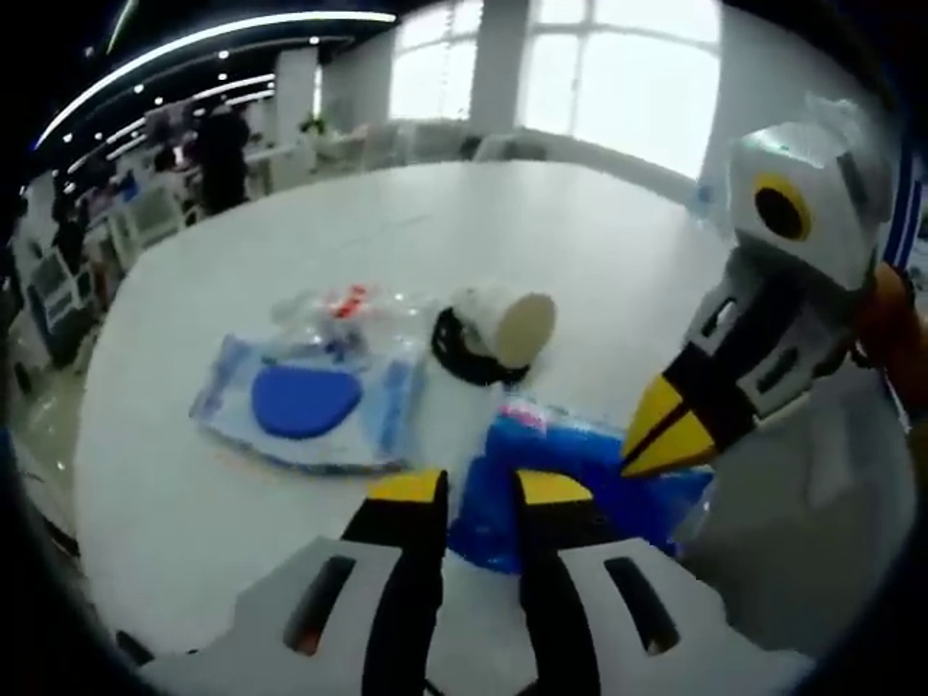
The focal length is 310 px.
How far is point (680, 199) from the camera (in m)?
1.70
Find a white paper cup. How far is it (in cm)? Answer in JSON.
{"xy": [511, 319], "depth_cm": 24.7}
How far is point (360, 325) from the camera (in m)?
0.27
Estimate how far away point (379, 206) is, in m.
0.63
